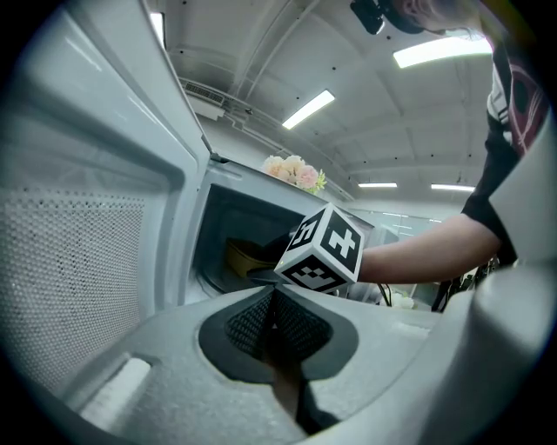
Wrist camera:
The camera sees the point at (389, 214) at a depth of 3.8 metres.
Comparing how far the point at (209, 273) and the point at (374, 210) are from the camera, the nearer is the point at (209, 273).
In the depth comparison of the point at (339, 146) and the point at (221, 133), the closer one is the point at (221, 133).
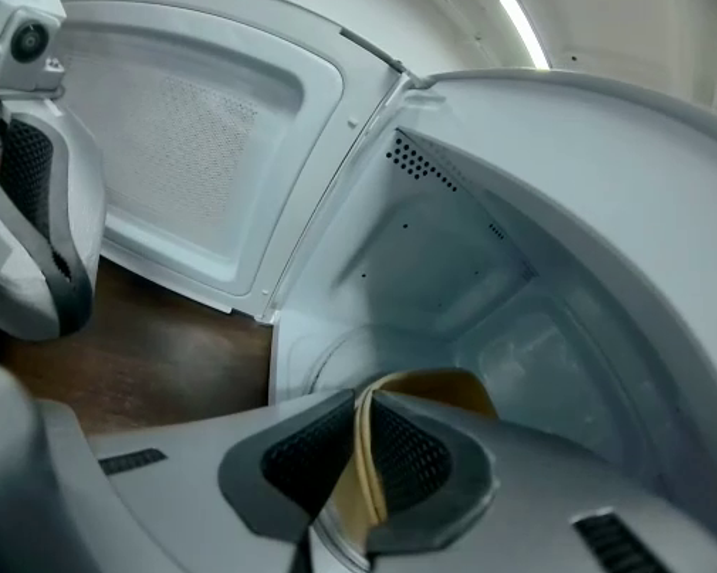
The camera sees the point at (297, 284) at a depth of 0.2 metres.
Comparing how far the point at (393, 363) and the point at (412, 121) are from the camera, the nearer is the point at (412, 121).
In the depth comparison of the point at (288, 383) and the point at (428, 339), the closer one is the point at (288, 383).
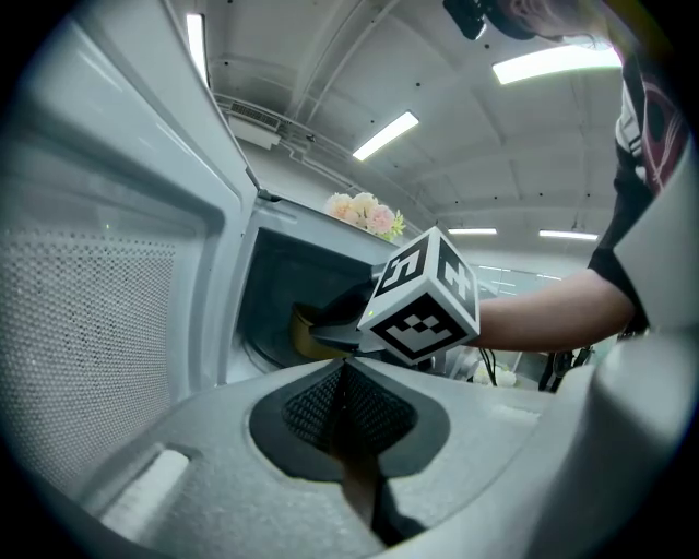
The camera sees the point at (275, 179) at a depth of 2.8 metres.
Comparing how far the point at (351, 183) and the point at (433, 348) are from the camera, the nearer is the point at (433, 348).
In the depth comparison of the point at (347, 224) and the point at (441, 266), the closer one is the point at (441, 266).
